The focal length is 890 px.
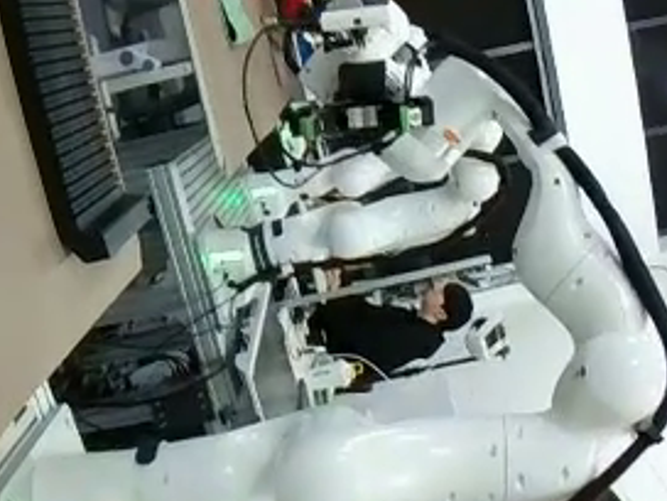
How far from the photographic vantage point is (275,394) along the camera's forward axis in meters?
2.317

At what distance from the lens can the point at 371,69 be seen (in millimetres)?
965

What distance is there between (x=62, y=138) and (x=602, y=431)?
67.0cm

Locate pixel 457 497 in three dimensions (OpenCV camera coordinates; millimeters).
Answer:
(135, 271, 943)

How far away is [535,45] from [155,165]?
373.5 cm

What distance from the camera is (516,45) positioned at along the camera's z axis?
5.200 metres

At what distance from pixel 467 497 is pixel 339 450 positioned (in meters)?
0.153

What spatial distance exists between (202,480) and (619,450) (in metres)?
0.476

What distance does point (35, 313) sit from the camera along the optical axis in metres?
0.788

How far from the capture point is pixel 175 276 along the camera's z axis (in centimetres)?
191.6

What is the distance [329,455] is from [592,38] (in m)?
4.670

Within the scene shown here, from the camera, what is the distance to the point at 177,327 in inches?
79.73

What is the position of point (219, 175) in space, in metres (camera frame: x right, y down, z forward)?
(-0.273, -0.178, 2.098)

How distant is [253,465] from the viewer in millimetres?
967

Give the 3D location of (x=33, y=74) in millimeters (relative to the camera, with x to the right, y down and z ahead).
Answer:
(-301, -174, 839)

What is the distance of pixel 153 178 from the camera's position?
75.78 inches

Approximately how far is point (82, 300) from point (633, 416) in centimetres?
62.0

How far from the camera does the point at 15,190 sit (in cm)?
80.0
